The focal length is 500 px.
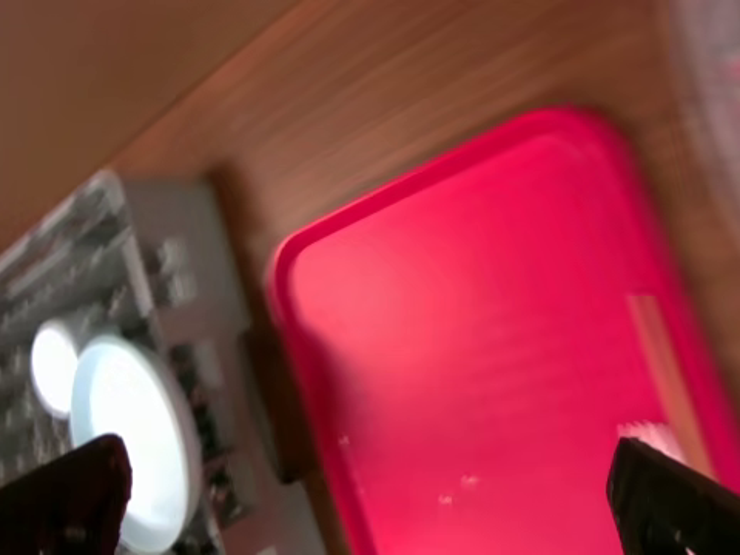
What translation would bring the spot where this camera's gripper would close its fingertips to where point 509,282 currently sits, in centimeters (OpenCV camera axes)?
(10.1, -3.1, 26.5)

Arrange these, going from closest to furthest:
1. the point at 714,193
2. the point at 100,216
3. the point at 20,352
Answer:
the point at 714,193 → the point at 100,216 → the point at 20,352

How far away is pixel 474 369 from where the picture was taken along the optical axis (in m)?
0.377

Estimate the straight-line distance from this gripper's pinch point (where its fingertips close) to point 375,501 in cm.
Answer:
37.1

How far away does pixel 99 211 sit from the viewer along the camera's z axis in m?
0.481

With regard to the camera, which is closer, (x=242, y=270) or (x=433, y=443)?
(x=433, y=443)

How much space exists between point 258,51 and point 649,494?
479 millimetres

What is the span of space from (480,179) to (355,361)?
18.3 centimetres

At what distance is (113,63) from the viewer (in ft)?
1.475

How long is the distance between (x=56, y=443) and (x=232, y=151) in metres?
0.396

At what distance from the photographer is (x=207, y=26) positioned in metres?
0.442

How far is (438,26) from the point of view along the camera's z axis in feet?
1.231

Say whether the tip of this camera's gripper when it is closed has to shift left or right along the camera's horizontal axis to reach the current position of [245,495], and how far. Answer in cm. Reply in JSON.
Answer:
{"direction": "left", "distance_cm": 10.6}

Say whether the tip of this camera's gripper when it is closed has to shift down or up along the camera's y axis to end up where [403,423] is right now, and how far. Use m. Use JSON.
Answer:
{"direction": "down", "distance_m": 0.085}

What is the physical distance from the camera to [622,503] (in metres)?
0.090

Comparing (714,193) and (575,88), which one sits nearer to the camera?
(714,193)

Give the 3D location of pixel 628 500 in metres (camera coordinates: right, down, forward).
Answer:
(0.046, 0.039, 0.088)

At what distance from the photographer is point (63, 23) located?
388 mm

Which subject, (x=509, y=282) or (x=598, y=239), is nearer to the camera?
(x=598, y=239)

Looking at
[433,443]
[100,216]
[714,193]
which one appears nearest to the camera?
[714,193]

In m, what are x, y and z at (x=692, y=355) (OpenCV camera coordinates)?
(0.197, 0.047, 0.303)

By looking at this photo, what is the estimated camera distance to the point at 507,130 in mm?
343

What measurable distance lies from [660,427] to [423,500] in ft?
0.618

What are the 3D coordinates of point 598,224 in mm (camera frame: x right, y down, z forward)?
(150, -35, 327)

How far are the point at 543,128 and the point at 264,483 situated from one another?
370 mm

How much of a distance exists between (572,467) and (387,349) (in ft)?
0.527

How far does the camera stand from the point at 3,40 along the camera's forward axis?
386 millimetres
